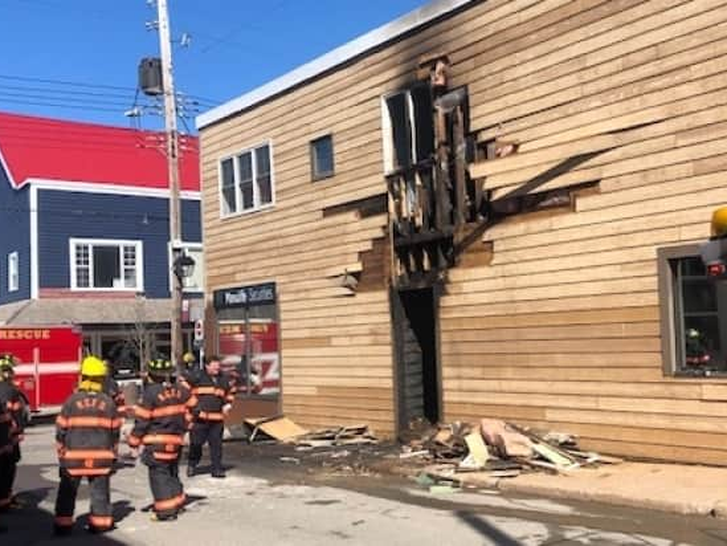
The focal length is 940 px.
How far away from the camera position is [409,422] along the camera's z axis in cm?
1607

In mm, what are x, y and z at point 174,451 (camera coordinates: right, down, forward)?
(-1985, 1868, 9832)

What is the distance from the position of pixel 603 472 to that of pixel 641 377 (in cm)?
136

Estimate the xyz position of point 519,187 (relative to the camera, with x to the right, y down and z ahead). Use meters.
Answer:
(2.23, -1.22, 13.34)

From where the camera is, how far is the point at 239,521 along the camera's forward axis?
9.71 metres

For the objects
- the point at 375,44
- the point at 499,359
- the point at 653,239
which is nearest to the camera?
the point at 653,239

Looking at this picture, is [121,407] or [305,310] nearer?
[121,407]

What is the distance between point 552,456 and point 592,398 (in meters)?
1.04

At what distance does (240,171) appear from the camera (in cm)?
2049

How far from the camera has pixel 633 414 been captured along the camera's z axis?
466 inches

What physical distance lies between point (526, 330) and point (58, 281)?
2292cm

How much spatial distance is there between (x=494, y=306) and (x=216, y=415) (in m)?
4.35

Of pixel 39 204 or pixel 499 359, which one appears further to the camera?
pixel 39 204

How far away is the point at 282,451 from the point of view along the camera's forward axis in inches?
634

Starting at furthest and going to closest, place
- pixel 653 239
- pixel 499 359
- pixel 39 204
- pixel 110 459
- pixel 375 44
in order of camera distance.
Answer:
pixel 39 204 > pixel 375 44 > pixel 499 359 > pixel 653 239 > pixel 110 459

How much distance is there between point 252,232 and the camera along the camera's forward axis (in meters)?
20.0

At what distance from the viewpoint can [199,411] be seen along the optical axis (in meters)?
13.2

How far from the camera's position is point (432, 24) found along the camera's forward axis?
1510cm

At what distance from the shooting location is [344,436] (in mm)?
16396

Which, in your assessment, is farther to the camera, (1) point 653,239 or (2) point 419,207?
(2) point 419,207

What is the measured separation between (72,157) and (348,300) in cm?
2212

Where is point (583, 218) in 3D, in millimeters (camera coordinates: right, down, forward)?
(2933, -733, 12438)

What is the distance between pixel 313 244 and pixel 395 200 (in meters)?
2.66
